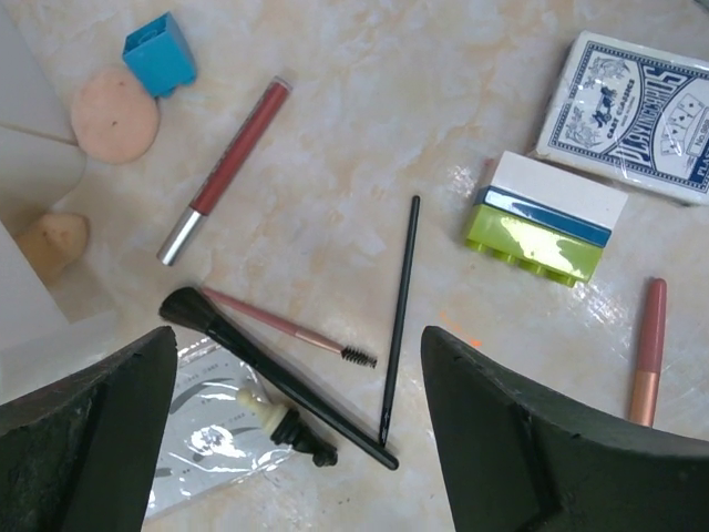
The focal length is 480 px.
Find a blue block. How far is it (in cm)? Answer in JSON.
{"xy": [156, 52], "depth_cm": 27.3}
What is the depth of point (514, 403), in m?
0.087
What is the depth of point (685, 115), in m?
0.237
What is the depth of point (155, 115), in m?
0.297
